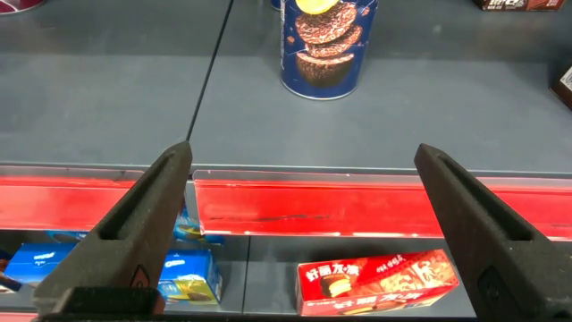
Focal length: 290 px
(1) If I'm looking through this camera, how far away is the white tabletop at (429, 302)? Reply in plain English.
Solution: I can't answer that: there isn't a white tabletop in the photo.
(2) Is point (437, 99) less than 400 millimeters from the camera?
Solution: Yes.
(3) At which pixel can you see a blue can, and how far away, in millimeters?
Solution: (327, 44), 198 millimeters
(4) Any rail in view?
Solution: Yes.
